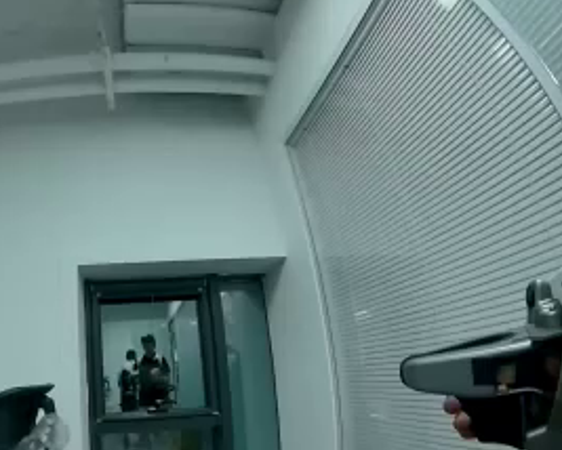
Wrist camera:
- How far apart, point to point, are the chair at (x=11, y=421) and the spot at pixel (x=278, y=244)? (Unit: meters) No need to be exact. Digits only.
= 1.6
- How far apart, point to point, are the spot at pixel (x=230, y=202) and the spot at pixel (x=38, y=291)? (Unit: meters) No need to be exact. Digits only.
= 1.2
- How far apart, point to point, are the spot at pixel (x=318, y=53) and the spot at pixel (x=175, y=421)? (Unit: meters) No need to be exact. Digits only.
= 2.0
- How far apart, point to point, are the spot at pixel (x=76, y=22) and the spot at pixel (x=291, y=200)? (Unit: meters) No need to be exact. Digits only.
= 1.8
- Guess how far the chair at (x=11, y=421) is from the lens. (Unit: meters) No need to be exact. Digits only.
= 0.4
